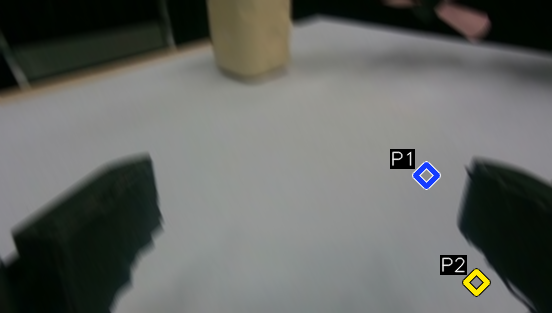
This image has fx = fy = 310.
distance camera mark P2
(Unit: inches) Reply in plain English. 6.3 inches, roughly.
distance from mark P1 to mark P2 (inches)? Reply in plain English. Estimated: 3.6 inches.
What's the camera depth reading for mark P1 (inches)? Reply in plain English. Its depth is about 9.3 inches.
